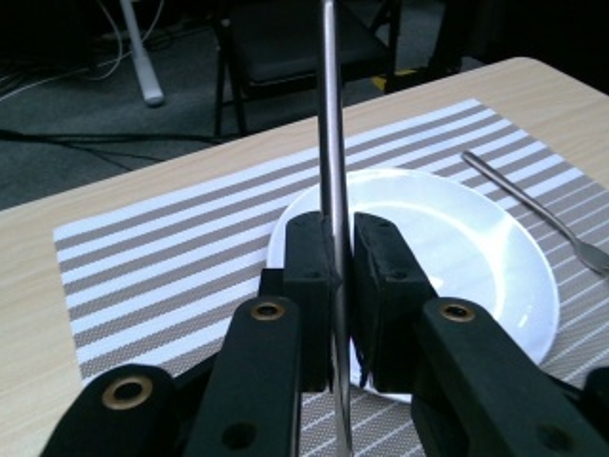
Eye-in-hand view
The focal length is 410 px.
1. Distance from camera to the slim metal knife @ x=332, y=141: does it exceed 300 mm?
Nope.
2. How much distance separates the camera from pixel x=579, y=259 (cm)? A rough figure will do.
32 cm.
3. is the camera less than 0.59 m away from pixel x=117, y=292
Yep.
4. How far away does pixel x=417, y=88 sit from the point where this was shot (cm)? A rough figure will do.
49 cm.
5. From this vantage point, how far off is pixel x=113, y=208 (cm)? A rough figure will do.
35 cm.
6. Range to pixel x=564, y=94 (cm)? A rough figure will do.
48 cm.
